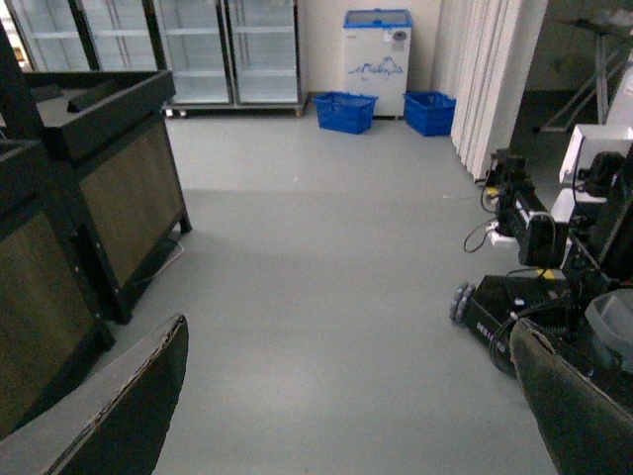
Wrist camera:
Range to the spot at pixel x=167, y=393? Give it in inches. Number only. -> 3.4
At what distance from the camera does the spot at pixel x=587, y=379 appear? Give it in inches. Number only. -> 3.0
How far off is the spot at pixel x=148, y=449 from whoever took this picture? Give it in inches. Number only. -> 3.2
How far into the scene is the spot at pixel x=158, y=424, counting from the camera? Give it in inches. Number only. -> 3.3
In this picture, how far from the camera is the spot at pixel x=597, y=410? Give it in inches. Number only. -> 2.9
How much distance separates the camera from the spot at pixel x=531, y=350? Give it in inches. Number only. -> 3.6
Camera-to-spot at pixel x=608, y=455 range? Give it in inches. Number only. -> 2.8
